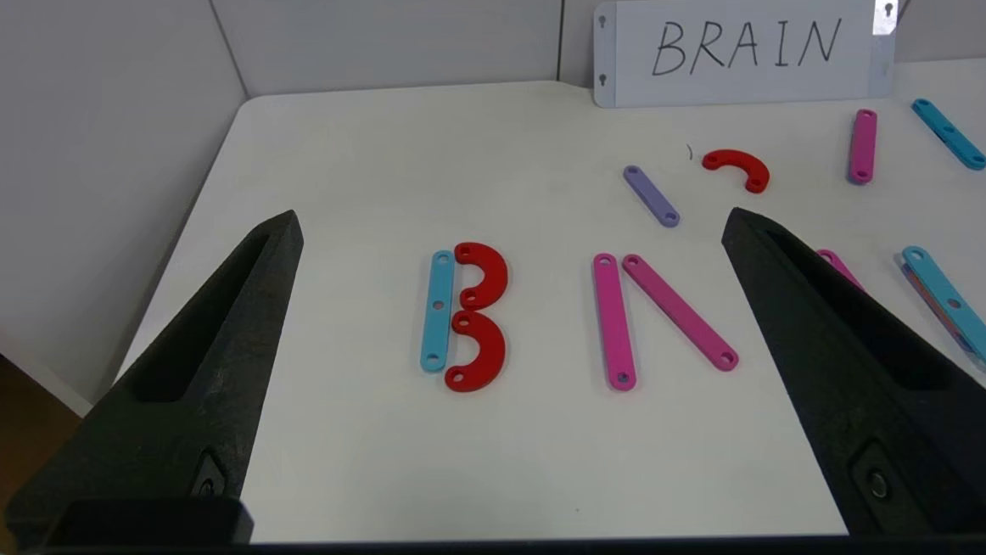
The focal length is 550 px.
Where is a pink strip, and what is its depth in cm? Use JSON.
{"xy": [661, 293], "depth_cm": 44.4}
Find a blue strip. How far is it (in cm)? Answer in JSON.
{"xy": [442, 267], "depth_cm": 46.8}
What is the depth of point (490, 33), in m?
0.642
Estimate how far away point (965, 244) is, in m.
0.460
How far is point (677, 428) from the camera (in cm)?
37.7
